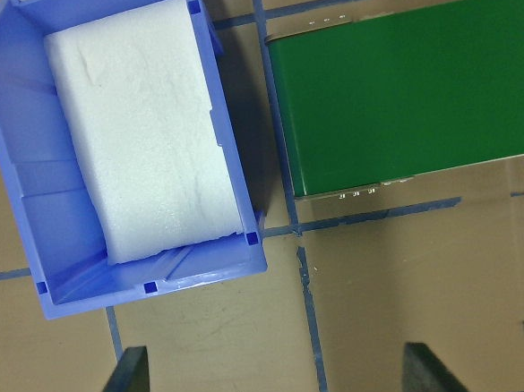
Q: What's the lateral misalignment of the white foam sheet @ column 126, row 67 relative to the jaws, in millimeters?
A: left: 134 millimeters
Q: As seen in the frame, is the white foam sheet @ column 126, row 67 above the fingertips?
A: yes
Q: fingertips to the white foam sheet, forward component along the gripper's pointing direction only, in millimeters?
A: around 299 millimeters
